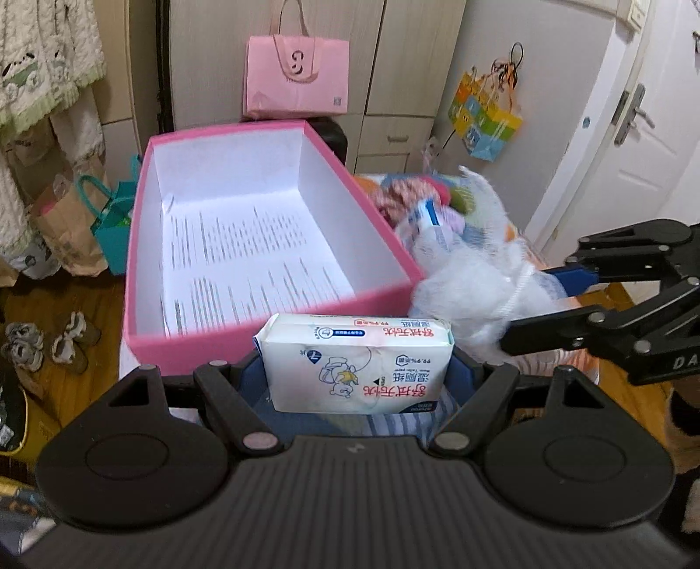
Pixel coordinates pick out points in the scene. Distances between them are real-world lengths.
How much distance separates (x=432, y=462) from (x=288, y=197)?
1.438ft

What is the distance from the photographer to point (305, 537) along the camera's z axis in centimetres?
3.4

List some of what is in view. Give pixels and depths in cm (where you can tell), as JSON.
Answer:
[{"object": "pink paper bag", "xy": [298, 75], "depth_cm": 85.2}, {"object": "colourful gift bag", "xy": [488, 118], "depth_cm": 87.9}, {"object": "white door", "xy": [635, 145]}, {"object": "wooden floor", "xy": [57, 302]}]

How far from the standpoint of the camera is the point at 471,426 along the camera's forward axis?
6.5cm

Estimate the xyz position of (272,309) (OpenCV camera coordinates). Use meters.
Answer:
(-0.079, 0.039, 0.314)

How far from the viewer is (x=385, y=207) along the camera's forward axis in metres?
0.396

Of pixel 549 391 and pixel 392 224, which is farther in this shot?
pixel 392 224

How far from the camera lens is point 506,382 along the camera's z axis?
3.44 inches

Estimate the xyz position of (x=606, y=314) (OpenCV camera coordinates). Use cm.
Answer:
(11.2, 2.0, 11.1)

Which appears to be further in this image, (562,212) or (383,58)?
(383,58)

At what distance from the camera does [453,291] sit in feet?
0.443

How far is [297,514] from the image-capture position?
3.9cm

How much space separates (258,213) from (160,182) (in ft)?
0.467

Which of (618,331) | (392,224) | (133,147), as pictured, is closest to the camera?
(618,331)

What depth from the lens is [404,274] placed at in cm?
24.6

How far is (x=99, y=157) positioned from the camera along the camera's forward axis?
0.880m

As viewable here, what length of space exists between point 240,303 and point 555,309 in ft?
0.909

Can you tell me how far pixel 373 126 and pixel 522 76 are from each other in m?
0.621
